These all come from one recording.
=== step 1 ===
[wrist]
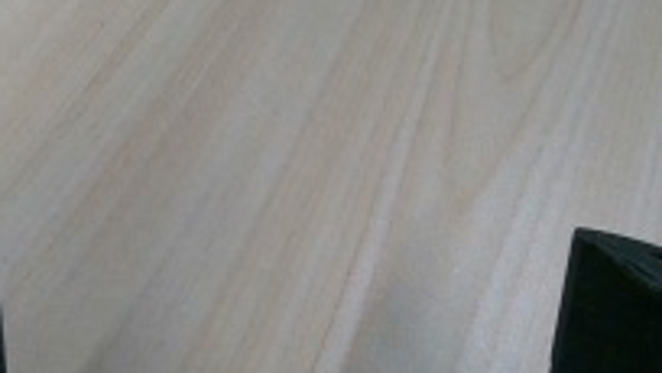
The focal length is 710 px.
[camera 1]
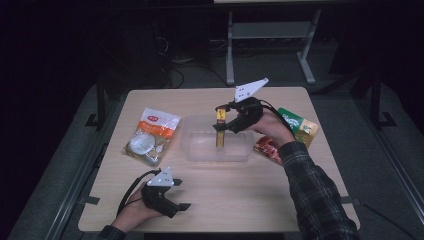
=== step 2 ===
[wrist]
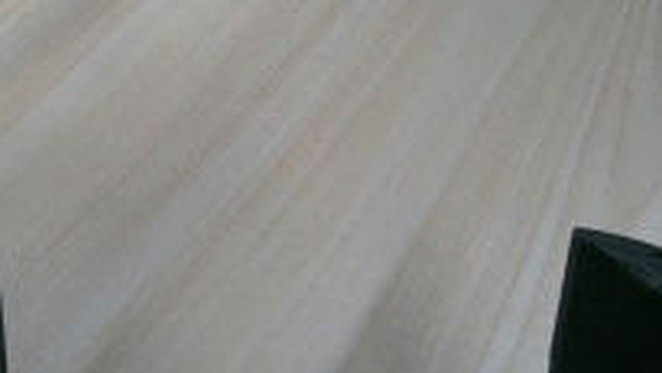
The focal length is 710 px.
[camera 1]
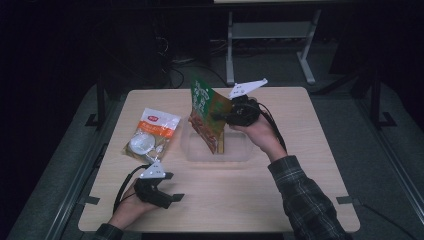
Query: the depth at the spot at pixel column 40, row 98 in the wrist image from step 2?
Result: About 14.6 centimetres.
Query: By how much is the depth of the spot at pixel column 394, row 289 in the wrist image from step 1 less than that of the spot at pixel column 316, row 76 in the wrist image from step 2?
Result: 2.5 centimetres.
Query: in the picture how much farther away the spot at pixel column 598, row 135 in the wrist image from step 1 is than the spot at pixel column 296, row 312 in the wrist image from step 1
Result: About 4.1 centimetres.
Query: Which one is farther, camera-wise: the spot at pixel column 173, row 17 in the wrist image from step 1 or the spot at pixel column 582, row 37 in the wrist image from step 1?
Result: The spot at pixel column 582, row 37 in the wrist image from step 1.
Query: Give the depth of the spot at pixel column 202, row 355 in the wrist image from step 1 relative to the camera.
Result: About 12.6 centimetres.
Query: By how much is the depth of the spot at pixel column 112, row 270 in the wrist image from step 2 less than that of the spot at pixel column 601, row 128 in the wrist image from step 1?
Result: 4.7 centimetres.
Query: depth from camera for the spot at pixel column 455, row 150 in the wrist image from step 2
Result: About 16.5 centimetres.
